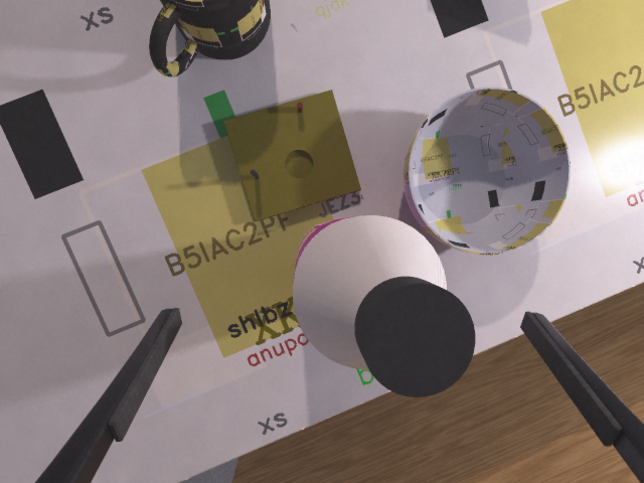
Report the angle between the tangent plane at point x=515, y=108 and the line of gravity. 9 deg
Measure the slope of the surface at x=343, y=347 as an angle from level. 64 deg
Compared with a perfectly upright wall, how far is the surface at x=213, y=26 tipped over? 0 deg
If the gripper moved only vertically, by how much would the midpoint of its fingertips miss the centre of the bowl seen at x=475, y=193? 5.4 in
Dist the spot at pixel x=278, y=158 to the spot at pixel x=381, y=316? 8.7 in
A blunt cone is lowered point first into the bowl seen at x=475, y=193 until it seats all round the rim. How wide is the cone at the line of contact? 4.6 in
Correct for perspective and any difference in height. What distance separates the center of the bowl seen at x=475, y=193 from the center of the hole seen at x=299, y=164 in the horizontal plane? 5.4 in
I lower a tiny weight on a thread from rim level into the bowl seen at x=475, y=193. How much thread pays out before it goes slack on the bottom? 1.8 in
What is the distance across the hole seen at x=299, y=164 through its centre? 0.9 in
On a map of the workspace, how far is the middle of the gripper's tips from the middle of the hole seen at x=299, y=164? 3.1 in
